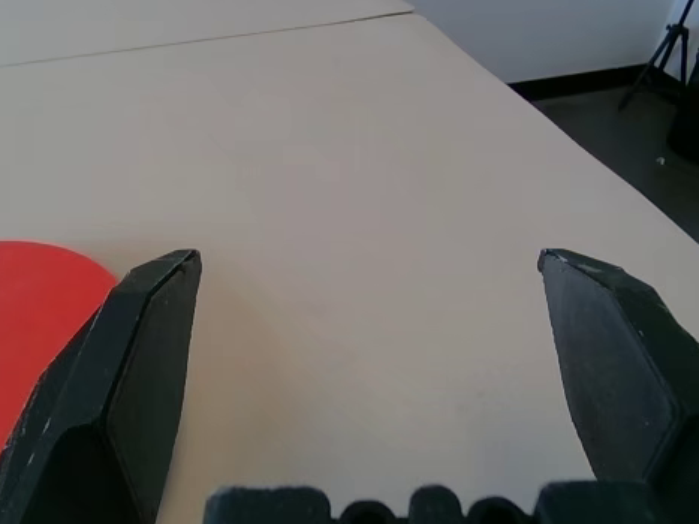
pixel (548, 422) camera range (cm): 20.1
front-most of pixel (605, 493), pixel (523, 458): pixel (605, 493)
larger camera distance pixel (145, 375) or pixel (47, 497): pixel (145, 375)
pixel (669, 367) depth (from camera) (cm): 8.5
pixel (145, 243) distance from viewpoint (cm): 26.6
